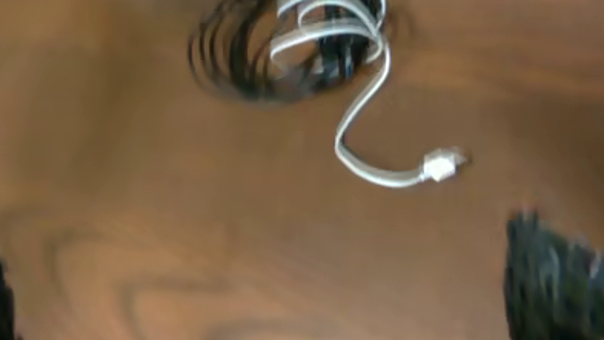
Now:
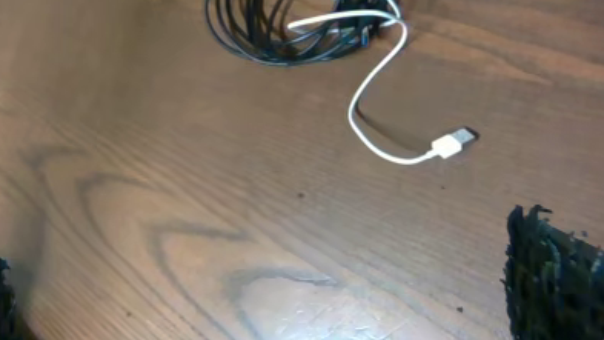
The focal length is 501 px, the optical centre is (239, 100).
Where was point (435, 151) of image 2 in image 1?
[427, 173]
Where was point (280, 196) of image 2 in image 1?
[263, 239]
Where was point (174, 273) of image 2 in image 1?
[143, 336]
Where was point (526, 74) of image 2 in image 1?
[513, 95]
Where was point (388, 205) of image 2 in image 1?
[380, 239]
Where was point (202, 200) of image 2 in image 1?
[178, 251]
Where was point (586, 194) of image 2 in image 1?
[592, 208]
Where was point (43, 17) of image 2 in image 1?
[27, 82]
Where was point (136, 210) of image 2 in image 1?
[105, 268]
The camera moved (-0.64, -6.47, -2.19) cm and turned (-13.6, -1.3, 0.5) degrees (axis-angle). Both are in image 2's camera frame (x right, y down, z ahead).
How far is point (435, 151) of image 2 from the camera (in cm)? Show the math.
In image 1: (427, 173)
Lens distortion: small
With the camera's turn undone = (427, 173) rotated by (13.6, 1.3, -0.5) degrees = (439, 52)
Disparity in y = 52 − 151 = -99 px
Pixels from centre = 52 − 100 = -48 px
Depth = (focal length × move down − pixels from centre × move ahead) ÷ disparity = (501 × (-6.47) − (-48) × (-2.19)) ÷ (-99) = (-3241.47 − 105.12) ÷ (-99) = -3346.59 ÷ (-99) = 33.8 cm
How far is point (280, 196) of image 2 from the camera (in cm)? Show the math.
In image 1: (263, 239)
Lens distortion: small
With the camera's turn undone = (263, 239) rotated by (13.6, 1.3, -0.5) degrees = (274, 117)
Disparity in y = 117 − 196 = -79 px
Pixels from centre = 117 − 100 = 17 px
Depth = (focal length × move down − pixels from centre × move ahead) ÷ disparity = (501 × (-6.47) − 17 × (-2.19)) ÷ (-79) = (-3241.47 − (-37.23)) ÷ (-79) = -3204.24 ÷ (-79) = 40.6 cm
